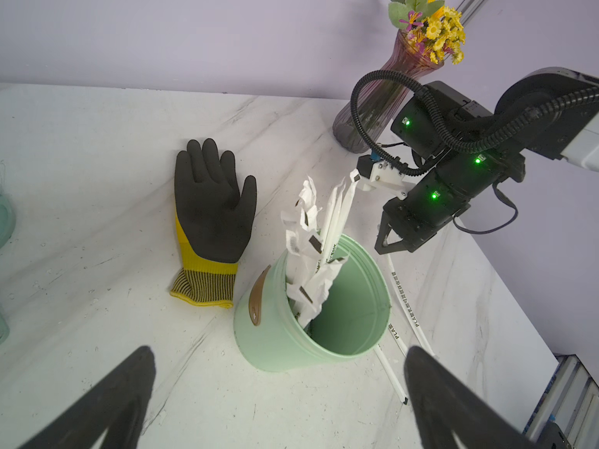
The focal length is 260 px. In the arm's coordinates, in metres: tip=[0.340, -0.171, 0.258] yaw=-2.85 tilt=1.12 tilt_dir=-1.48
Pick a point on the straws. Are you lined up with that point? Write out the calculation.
Straws: pixel (313, 242)
Spot straight below the gripper: (196, 392)
Gap right in the image ≈ 0.026 m
Gap up in the image ≈ 0.060 m
Image right, in the arm's axes = (cos(yaw), sin(yaw)) = (cos(-2.85), sin(-2.85)) = (-0.958, -0.287)
Image up, in the arm's axes = (-sin(yaw), cos(yaw)) = (0.287, -0.958)
Move = gap right · image right + gap up · image up = 0.026 · (-0.958, -0.287) + 0.060 · (0.287, -0.958) = (-0.008, -0.065) m
Goal = tip + move = (0.340, -0.171) + (-0.008, -0.065) = (0.332, -0.236) m
Distance to move = √((-0.008)² + (-0.065)²) = 0.065 m
Lined up (within 0.02 m)? 0.065 ≥ 0.02, so no
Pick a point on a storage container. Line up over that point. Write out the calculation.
Storage container: pixel (280, 338)
Spot straight below the gripper: (196, 392)
Gap right in the image ≈ 0.047 m
Gap up in the image ≈ 0.032 m
Image right, in the arm's axes = (cos(yaw), sin(yaw)) = (cos(-2.85), sin(-2.85)) = (-0.958, -0.287)
Image up, in the arm's axes = (-sin(yaw), cos(yaw)) = (0.287, -0.958)
Move = gap right · image right + gap up · image up = 0.047 · (-0.958, -0.287) + 0.032 · (0.287, -0.958) = (-0.036, -0.044) m
Goal = tip + move = (0.340, -0.171) + (-0.036, -0.044) = (0.304, -0.215) m
Distance to move = √((-0.036)² + (-0.044)²) = 0.057 m
Lined up before moving (within 0.02 m)? 0.057 ≥ 0.02, so no
